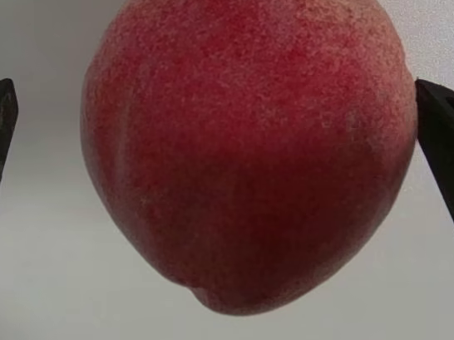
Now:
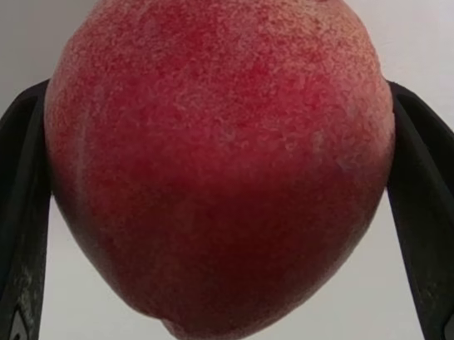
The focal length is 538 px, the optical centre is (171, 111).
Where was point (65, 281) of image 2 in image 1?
[104, 247]
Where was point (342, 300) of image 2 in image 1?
[382, 286]
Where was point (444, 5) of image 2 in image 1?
out of view
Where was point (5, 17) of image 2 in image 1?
out of view
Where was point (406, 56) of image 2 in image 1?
out of view
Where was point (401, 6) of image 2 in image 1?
out of view
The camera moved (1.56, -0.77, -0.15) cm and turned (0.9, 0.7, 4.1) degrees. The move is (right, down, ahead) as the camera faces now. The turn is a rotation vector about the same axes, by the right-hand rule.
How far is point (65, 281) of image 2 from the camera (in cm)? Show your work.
Match in image 1: (104, 247)
Lens distortion: small
Without the rotation = (104, 247) rotated by (-0.9, -0.7, -4.1) degrees = (107, 261)
Disparity in x = 107 - 65 = 42 px
Pixels from centre = 107 - 171 = -64 px
Depth = (focal length * move right - pixels from centre * move ahead) / disparity = (538 * 1.56 - (-64) * (-0.15)) / 42 = (839.28 - 9.6) / 42 = 829.68 / 42 = 19.8 cm
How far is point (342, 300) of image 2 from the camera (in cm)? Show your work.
Match in image 1: (382, 286)
Lens distortion: small
Without the rotation = (382, 286) rotated by (-0.9, -0.7, -4.1) degrees = (388, 279)
Disparity in x = 388 - 342 = 46 px
Pixels from centre = 388 - 171 = 217 px
Depth = (focal length * move right - pixels from centre * move ahead) / disparity = (538 * 1.56 - 217 * (-0.15)) / 46 = (839.28 - (-32.55)) / 46 = 871.83 / 46 = 19.0 cm
